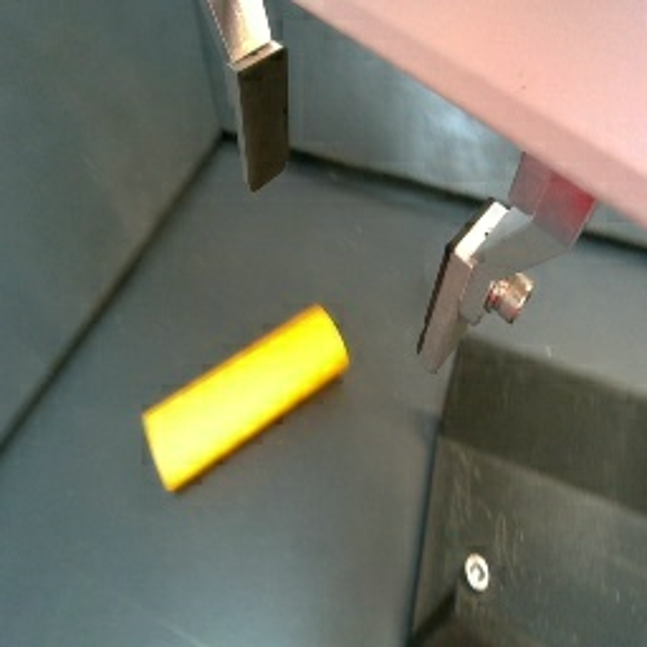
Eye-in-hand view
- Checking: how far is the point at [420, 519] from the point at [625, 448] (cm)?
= 9.4
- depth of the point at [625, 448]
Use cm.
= 17.6
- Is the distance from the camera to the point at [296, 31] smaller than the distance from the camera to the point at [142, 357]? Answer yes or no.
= No
